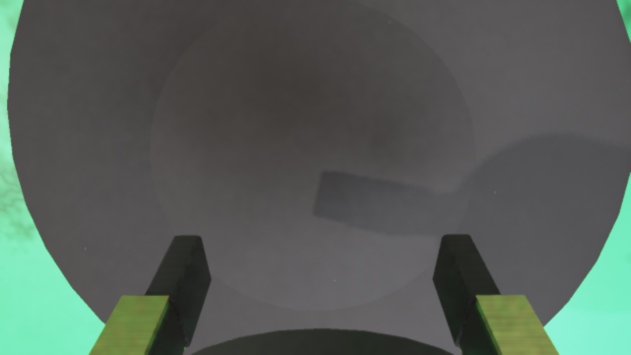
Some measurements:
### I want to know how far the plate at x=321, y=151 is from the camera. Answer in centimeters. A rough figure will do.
Close to 17 centimeters.

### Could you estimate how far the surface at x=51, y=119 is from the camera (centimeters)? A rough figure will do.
About 16 centimeters from the camera.

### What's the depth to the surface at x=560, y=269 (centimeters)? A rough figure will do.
I'd estimate 17 centimeters.

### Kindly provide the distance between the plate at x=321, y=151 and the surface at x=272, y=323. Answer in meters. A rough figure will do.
Just about 0.10 meters.

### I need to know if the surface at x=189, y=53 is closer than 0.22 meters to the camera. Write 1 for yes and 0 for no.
1

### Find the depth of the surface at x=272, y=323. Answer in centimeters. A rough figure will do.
Somewhere near 20 centimeters.

